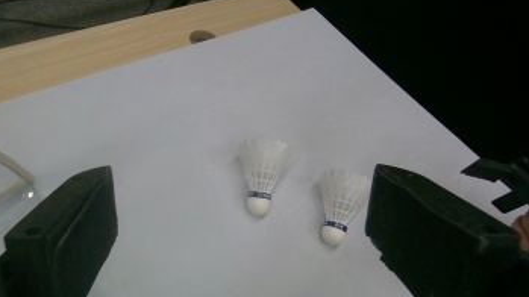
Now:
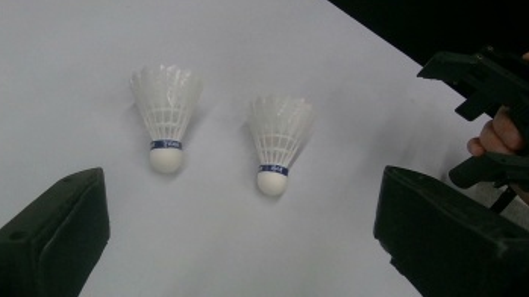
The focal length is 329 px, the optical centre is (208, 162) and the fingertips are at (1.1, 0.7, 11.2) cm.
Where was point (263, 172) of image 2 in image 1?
[327, 226]
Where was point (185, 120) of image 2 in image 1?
[276, 178]
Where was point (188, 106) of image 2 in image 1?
[280, 169]
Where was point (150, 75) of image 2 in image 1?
[258, 144]
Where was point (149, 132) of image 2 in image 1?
[248, 182]
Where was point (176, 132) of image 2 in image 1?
[269, 187]
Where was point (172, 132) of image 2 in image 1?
[266, 186]
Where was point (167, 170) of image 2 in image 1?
[257, 213]
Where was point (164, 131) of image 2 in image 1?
[261, 185]
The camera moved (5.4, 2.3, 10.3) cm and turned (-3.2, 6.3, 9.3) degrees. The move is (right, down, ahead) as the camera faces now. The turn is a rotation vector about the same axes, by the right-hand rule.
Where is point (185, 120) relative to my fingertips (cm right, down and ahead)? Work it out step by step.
Match in image 1: (276, 178)
Lens distortion: small
Without the rotation = (276, 178) rotated by (3.2, -6.3, -9.3) degrees = (239, 151)
Shift in x = 239 - 185 = 54 px
Pixels from centre = 239 - 208 = 31 px
Depth = (focal length * move right - pixels from centre * move ahead) / shift = (329 * 5.4 - 31 * 10.3) / 54 = (1776.6 - 319.3) / 54 = 1457.3 / 54 = 27.0 cm
Right of the camera = (x - centre x) * depth / focal length = (185 - 208) * 27.0 / 329 = -1.9 cm
Down from the camera = (y - centre y) * depth / focal length = (120 - 162) * 27.0 / 329 = -3.4 cm
From the fingertips = (right, down, depth) - fingertips = (-1.9, -3.4, 27.0) - (1.1, 0.7, 11.2) = (-3.0, -4.1, 15.8) cm
Between the fingers? no
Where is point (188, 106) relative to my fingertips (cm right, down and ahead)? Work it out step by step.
Match in image 1: (280, 169)
Lens distortion: small
Without the rotation = (280, 169) rotated by (3.2, -6.3, -9.3) degrees = (242, 142)
Shift in x = 242 - 188 = 54 px
Pixels from centre = 242 - 208 = 34 px
Depth = (focal length * move right - pixels from centre * move ahead) / shift = (329 * 5.4 - 34 * 10.3) / 54 = (1776.6 - 350.2) / 54 = 1426.4 / 54 = 26.4 cm
Right of the camera = (x - centre x) * depth / focal length = (188 - 208) * 26.4 / 329 = -1.6 cm
Down from the camera = (y - centre y) * depth / focal length = (106 - 162) * 26.4 / 329 = -4.5 cm
From the fingertips = (right, down, depth) - fingertips = (-1.6, -4.5, 26.4) - (1.1, 0.7, 11.2) = (-2.7, -5.2, 15.2) cm
Between the fingers? no
